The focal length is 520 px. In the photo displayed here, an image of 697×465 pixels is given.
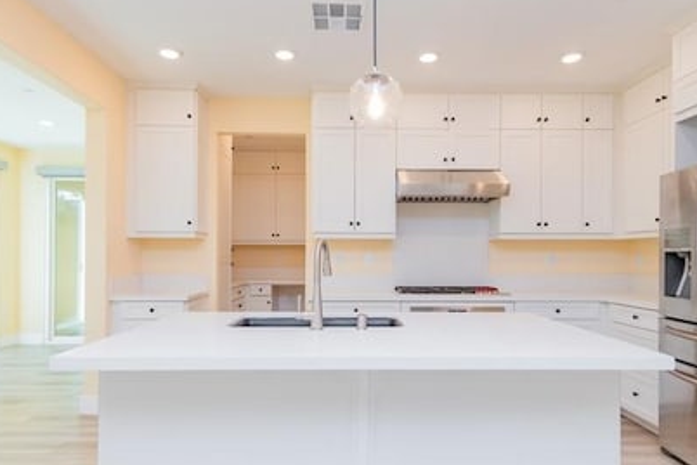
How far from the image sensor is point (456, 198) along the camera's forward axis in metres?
4.59

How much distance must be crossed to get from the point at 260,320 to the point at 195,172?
7.82 ft

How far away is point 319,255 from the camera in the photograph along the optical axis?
7.09 ft

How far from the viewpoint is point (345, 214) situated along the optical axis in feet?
14.7

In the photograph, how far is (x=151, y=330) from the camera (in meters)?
2.07

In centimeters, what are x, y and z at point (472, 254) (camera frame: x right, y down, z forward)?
(115, 21, 485)

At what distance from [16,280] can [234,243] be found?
3.17 meters

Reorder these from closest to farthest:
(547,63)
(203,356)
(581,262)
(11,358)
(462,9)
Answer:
(203,356)
(462,9)
(547,63)
(581,262)
(11,358)

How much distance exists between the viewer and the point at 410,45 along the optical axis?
358cm

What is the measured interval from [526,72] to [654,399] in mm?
2555

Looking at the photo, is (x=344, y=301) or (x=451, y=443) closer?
(x=451, y=443)

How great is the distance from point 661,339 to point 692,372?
35 centimetres

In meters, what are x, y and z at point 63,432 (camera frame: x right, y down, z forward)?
(-1.97, 1.39, 3.57)

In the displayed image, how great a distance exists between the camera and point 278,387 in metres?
1.80

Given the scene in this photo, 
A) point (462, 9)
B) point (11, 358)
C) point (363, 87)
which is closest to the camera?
point (363, 87)

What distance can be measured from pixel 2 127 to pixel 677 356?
6.74m

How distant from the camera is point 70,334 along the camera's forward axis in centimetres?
713

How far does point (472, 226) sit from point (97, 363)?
12.7 feet

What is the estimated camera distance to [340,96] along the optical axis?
4520mm

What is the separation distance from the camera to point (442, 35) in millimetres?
3434

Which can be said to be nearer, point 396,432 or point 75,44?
point 396,432

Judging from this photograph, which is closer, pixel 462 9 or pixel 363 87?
pixel 363 87

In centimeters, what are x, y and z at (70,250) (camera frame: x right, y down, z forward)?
(-382, 26, 716)
